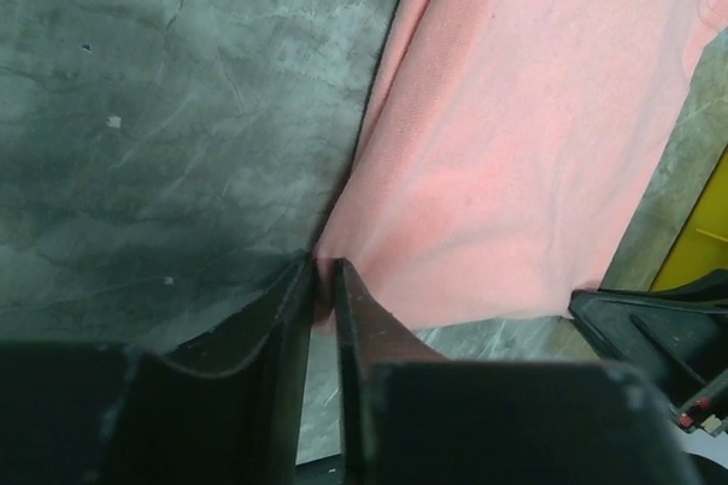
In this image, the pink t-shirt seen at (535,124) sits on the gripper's right.
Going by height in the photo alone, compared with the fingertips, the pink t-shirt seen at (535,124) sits higher.
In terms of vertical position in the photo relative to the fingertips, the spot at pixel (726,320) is further down.
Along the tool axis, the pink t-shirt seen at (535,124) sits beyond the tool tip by 6.2 cm.
